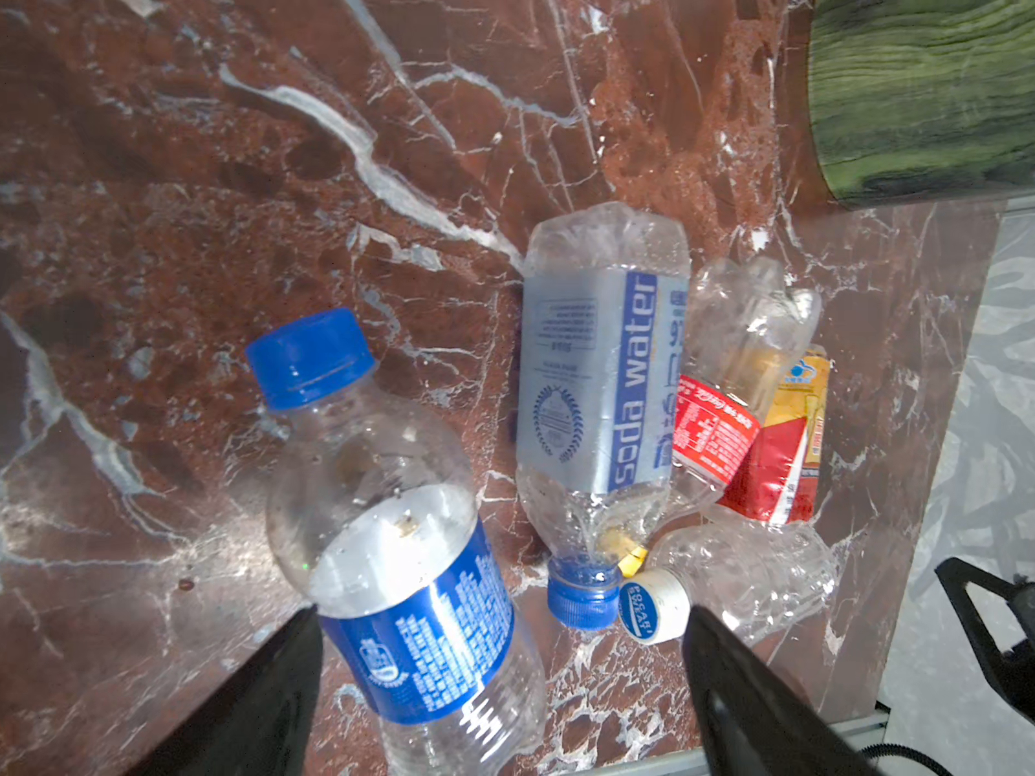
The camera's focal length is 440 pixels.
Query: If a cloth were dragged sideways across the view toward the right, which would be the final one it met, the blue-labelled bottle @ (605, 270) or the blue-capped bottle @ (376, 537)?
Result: the blue-labelled bottle
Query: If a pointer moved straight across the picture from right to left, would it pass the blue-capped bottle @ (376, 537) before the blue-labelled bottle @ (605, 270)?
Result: no
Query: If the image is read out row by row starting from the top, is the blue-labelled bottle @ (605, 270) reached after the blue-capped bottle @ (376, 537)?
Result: no
